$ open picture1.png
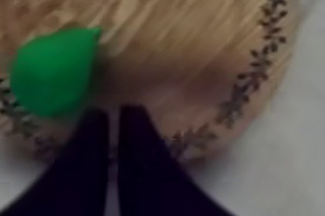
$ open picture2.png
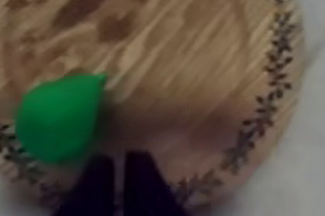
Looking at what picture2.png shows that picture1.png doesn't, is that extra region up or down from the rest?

up

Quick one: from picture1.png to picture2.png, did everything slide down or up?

down

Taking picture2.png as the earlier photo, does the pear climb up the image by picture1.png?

yes

